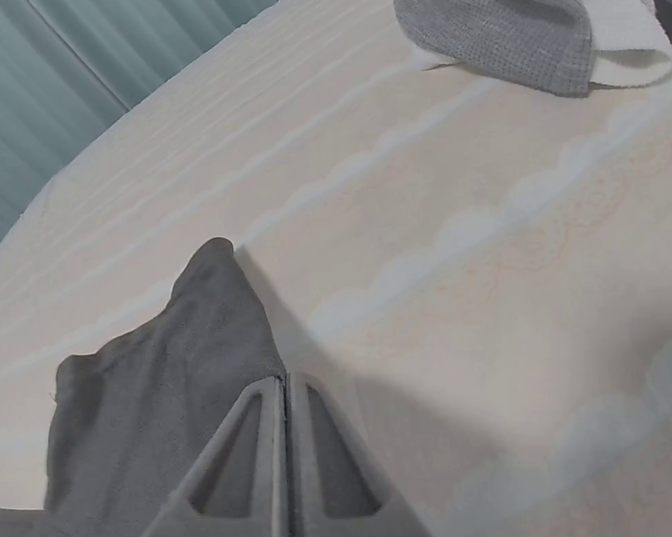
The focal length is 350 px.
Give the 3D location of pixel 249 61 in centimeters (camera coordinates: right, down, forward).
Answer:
(-12.3, -30.7, 46.1)

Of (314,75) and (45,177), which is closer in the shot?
(314,75)

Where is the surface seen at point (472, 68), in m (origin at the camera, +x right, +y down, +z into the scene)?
(0.086, -0.114, 0.186)

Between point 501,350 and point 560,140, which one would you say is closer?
point 501,350

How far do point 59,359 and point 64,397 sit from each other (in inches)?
3.65

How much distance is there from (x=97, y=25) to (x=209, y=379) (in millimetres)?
1495

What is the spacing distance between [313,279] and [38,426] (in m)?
0.221

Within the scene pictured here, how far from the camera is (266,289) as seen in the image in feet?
0.546

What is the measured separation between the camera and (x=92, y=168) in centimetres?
64.7

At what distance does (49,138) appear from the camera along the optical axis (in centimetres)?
122.5

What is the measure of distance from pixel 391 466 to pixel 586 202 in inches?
4.19

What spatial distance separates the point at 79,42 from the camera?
0.965 metres

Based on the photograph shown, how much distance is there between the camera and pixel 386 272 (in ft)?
0.462

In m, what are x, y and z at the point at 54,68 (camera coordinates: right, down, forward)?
(-1.143, -0.784, 1.005)

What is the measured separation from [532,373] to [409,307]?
4.6 centimetres

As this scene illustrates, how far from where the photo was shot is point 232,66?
504 millimetres

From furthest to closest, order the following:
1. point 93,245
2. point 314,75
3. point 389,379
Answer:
point 93,245 > point 314,75 > point 389,379

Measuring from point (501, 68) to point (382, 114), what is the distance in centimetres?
7.4

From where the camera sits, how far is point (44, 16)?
2.771ft

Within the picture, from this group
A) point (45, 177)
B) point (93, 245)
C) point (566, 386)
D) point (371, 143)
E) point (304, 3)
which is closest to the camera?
point (566, 386)

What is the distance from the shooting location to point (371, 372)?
121mm

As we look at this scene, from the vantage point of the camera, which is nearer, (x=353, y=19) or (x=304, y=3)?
(x=353, y=19)

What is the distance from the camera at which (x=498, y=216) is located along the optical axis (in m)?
0.129
